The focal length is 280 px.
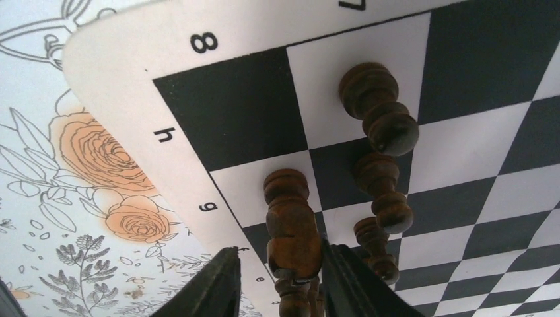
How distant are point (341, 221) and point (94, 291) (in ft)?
0.489

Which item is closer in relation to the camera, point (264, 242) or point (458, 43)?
point (458, 43)

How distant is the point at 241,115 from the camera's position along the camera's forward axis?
8.7 cm

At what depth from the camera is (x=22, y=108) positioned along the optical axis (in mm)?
81

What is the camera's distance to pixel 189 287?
0.065 meters

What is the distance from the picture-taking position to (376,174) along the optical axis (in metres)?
0.097

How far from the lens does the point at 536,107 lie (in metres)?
0.093

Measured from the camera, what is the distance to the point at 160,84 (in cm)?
7.7

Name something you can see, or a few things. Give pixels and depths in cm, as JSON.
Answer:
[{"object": "board", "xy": [132, 79], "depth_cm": 7.6}]

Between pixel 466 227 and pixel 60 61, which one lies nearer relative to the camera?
pixel 60 61

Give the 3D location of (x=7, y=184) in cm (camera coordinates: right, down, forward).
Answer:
(-9.8, 0.8, 10.1)

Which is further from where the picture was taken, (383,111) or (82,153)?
(82,153)

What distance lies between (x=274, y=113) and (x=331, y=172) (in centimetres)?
3.5

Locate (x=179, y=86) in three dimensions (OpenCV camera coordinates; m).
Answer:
(-0.028, -0.021, 0.078)

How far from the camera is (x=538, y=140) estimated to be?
104mm

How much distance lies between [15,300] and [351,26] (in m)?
0.226

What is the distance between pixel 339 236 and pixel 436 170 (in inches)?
2.15

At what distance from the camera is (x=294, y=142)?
0.315 ft
